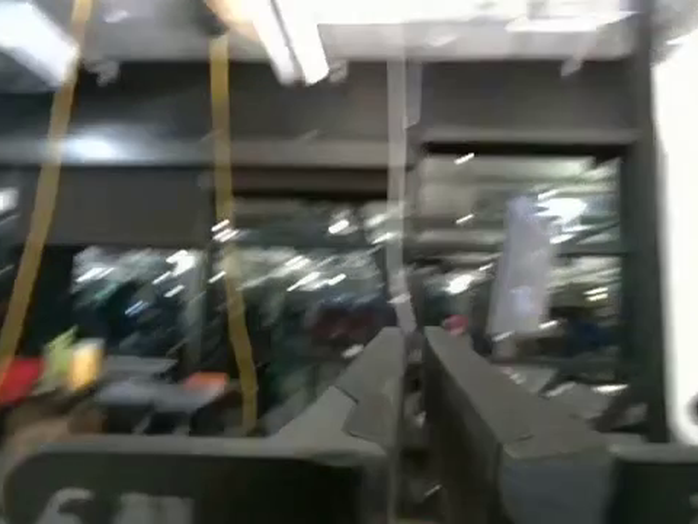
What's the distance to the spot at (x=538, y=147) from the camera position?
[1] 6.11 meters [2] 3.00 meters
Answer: 2
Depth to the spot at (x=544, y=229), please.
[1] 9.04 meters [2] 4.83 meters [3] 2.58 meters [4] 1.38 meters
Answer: 4
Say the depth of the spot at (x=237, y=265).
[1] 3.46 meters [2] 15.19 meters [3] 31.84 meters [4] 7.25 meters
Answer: 1
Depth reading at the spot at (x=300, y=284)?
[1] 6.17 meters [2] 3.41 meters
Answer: 2
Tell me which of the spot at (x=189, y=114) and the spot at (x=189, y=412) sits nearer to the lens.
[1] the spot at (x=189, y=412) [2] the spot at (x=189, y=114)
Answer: 1
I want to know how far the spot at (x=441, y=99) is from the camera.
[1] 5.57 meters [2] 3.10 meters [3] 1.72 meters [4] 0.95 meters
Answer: 2
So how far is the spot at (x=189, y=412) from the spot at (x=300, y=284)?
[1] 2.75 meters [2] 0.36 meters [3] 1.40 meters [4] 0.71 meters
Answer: 3
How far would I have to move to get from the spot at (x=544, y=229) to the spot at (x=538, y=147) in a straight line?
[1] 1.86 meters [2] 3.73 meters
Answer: 1
